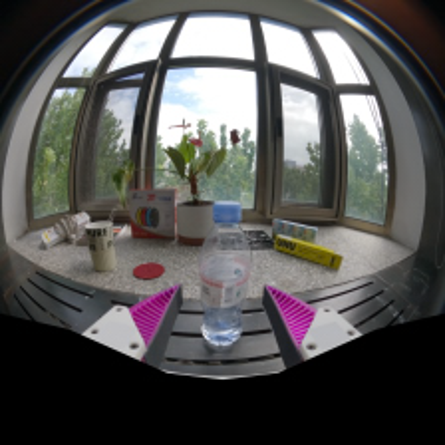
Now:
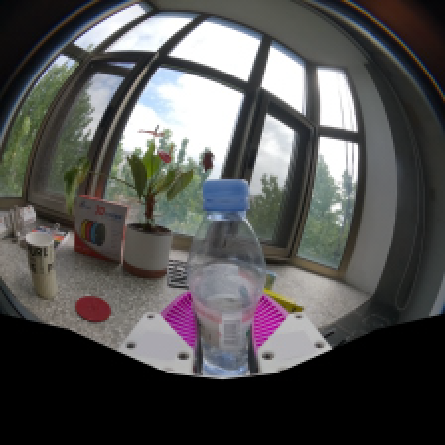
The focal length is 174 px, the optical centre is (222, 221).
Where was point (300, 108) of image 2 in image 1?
[313, 71]
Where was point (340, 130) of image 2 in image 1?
[356, 85]
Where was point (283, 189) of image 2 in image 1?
[319, 154]
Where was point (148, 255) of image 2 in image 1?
[197, 224]
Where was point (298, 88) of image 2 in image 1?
[304, 54]
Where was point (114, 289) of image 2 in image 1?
[169, 256]
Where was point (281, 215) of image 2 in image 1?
[322, 176]
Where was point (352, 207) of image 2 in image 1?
[386, 160]
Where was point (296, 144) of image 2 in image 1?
[320, 106]
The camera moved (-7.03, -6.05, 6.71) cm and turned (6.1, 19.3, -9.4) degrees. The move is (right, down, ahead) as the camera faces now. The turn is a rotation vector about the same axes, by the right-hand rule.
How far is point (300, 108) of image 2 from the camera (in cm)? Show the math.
Match in image 1: (313, 71)
Lens distortion: too large to triangulate
Estimated depth ~ 118.5 cm
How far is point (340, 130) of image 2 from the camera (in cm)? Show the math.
Match in image 1: (356, 85)
Lens distortion: too large to triangulate
Estimated depth ~ 105.4 cm
